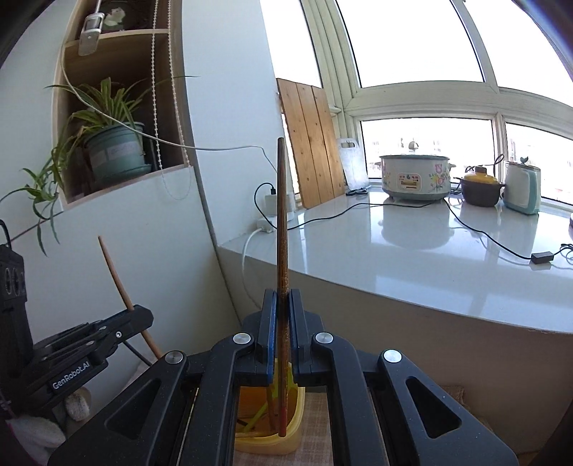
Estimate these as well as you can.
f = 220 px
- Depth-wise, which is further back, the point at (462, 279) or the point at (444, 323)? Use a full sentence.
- Out of the point at (462, 279) and the point at (444, 323), the one further from the camera is the point at (462, 279).
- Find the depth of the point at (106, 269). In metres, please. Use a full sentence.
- In camera coordinates, the point at (106, 269) has a depth of 0.328 m.
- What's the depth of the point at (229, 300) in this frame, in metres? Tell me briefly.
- The point at (229, 300) sits 0.570 m from the camera.
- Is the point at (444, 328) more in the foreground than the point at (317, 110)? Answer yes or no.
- Yes
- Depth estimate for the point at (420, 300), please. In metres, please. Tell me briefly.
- The scene depth at the point at (420, 300) is 0.224 m.
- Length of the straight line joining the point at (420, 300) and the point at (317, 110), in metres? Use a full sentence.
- distance from the point at (420, 300) to the point at (317, 110) is roughly 0.713 m
